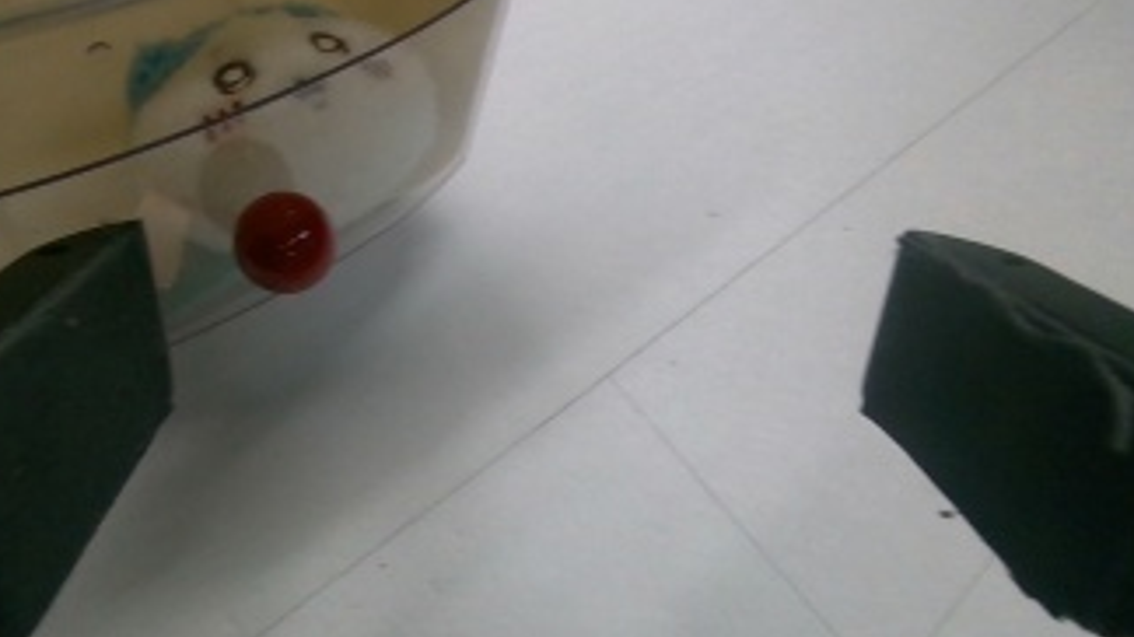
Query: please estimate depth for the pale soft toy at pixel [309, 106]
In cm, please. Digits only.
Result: 14.3
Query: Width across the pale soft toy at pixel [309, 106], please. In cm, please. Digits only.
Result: 6.1
